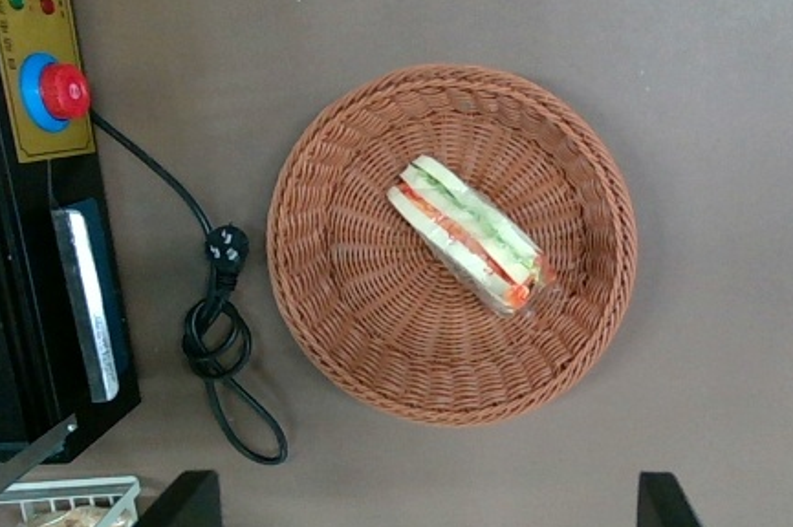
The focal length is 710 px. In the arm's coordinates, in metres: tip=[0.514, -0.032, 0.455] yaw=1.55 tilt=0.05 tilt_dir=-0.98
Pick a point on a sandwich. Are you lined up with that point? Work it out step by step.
Sandwich: at (467, 236)
Going straight down, the gripper lands at: (490, 231)
Gap right in the picture ≈ -0.017 m
Gap up in the picture ≈ -0.004 m
Picture right, in the arm's axes = (cos(yaw), sin(yaw)) = (cos(1.55), sin(1.55)) = (0.021, 1.000)
Picture up, in the arm's axes = (-sin(yaw), cos(yaw)) = (-1.000, 0.021)
Move = gap right × picture right + gap up × picture up = -0.017 × (0.021, 1.000) + (-0.004) × (-1.000, 0.021) = (0.004, -0.017) m
Goal = tip + move = (0.514, -0.032) + (0.004, -0.017) = (0.518, -0.049) m
Length of the move = √(0.004² + (-0.017)²) = 0.017 m
Lined up (within 0.02 m)? 0.017 < 0.02, so yes
